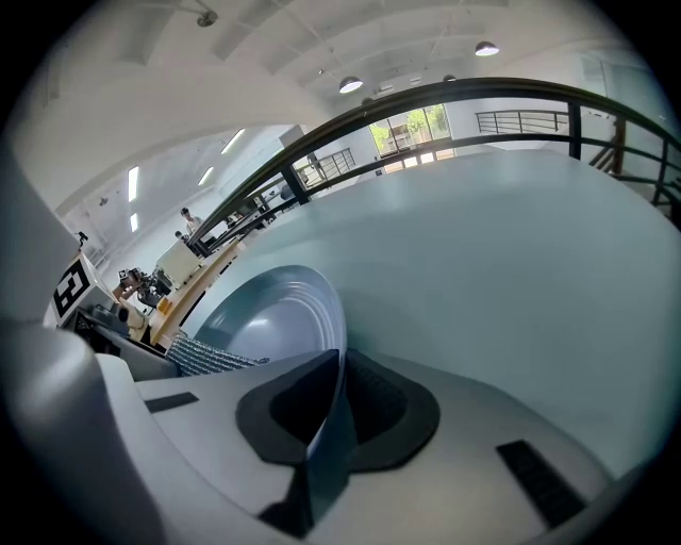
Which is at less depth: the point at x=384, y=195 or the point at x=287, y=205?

the point at x=384, y=195

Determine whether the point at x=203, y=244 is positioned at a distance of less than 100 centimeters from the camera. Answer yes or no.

no

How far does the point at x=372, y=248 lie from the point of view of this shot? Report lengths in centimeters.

22.0 centimeters

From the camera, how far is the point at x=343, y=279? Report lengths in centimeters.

19.8 centimeters

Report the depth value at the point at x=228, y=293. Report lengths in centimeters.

33.3 centimeters

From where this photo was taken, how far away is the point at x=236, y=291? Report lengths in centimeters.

21.8 centimeters

